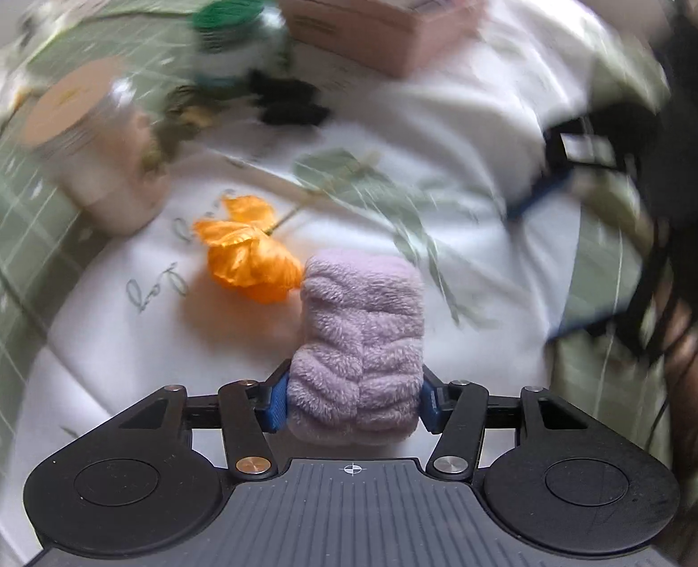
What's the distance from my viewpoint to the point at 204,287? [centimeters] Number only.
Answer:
17.4
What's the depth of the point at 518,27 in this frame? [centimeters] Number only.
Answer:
30.6
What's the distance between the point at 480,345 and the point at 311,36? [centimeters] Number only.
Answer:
29.3
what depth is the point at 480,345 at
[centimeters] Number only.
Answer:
17.3
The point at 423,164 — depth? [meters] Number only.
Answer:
0.216
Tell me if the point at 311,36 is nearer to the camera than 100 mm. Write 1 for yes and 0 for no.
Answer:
0
